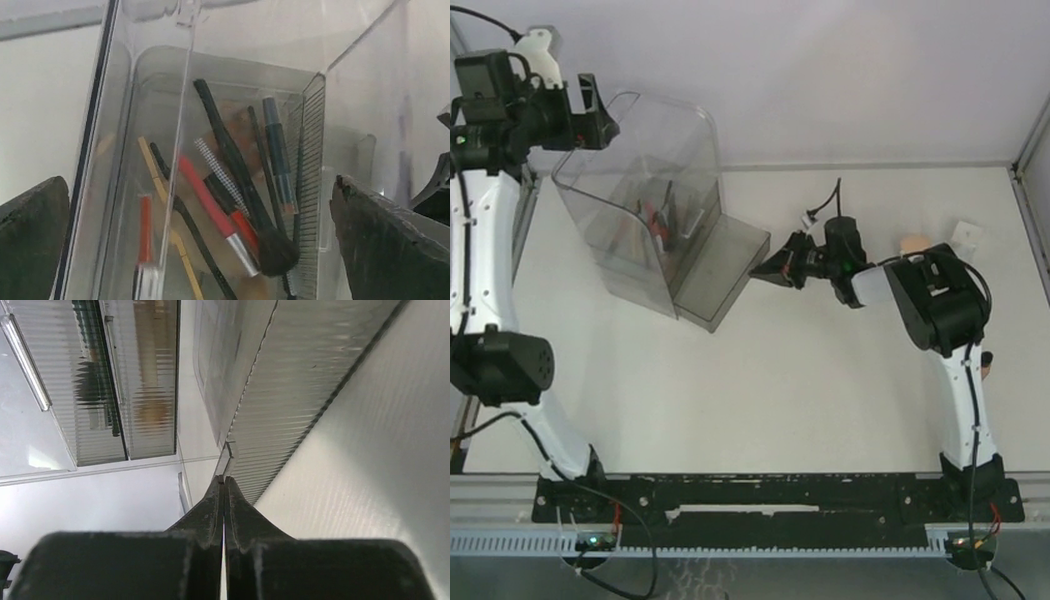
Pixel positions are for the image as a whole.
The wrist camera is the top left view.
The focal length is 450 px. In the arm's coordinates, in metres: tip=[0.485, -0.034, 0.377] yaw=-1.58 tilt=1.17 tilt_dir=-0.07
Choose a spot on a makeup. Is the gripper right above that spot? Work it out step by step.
Makeup: at (210, 205)
Where the gripper would land: (163, 233)
Error right in the picture ≈ 0.042 m
Error up in the picture ≈ 0.024 m
Picture right, in the arm's axes = (cos(yaw), sin(yaw)) = (cos(-1.58), sin(-1.58)) = (-0.009, -1.000)
Picture up, in the arm's axes = (-sin(yaw), cos(yaw)) = (1.000, -0.009)
Move = error right × picture right + error up × picture up = 0.042 × (-0.009, -1.000) + 0.024 × (1.000, -0.009) = (0.024, -0.042) m
Target = tip + move = (0.485, -0.034) + (0.024, -0.042) = (0.509, -0.076) m
Distance to move = √(0.024² + (-0.042)²) = 0.048 m
Lined up (within 0.02 m)? 0.048 ≥ 0.02, so no
